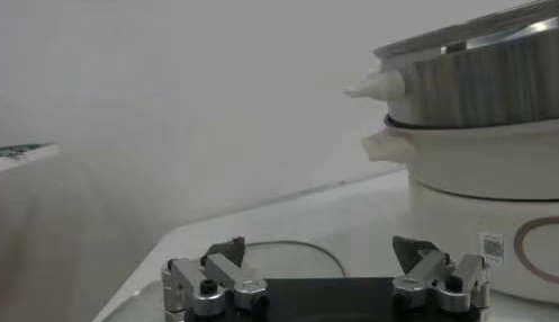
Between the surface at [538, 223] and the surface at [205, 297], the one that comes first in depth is the surface at [205, 297].
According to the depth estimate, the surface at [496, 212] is 26 cm from the camera.
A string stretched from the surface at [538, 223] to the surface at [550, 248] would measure 2 cm.
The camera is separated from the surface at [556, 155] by 23 cm.
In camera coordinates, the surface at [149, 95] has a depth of 69 cm.
